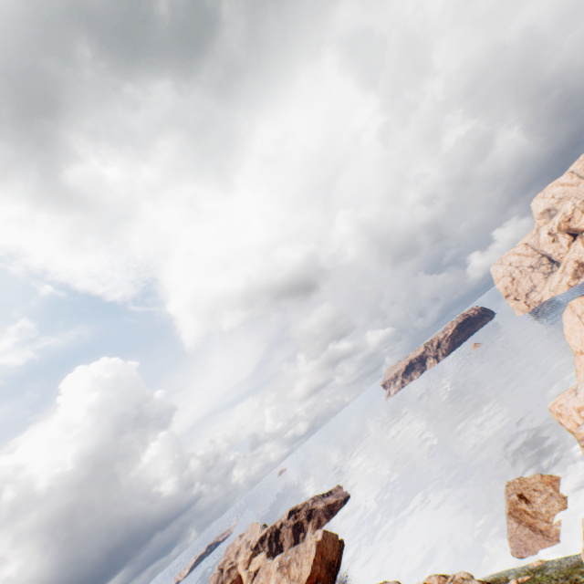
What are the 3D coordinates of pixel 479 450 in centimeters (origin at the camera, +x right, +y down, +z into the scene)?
(4295, 3626, 6688)

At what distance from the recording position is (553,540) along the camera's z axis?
36156 millimetres

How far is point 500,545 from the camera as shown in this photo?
41.3 metres

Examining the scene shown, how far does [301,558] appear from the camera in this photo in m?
68.2

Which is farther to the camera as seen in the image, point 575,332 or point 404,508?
point 404,508

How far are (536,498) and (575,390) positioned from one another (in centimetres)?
3811

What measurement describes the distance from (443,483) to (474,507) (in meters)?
15.2

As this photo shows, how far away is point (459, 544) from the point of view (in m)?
47.0

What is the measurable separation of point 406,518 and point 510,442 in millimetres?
27815

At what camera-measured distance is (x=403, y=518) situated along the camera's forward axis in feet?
214

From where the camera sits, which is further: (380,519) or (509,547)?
(380,519)

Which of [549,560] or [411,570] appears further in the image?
[411,570]

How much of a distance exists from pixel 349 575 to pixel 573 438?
168 feet

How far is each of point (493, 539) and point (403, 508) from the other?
2987 cm

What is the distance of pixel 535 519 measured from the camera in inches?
1569

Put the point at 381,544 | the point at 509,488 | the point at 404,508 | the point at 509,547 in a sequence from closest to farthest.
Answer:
the point at 509,547, the point at 509,488, the point at 381,544, the point at 404,508

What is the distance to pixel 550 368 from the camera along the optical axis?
7631 centimetres

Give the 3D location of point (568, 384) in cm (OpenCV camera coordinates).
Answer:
(6034, 2018, 6362)

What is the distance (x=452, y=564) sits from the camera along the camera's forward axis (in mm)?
44531

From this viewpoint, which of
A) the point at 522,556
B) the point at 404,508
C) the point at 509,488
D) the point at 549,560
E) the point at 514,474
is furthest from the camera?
the point at 404,508

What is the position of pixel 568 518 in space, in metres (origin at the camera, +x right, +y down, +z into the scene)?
(35.42, 29.00, 37.34)

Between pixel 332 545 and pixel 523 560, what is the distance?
4451 cm

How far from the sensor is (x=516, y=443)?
59.0 metres
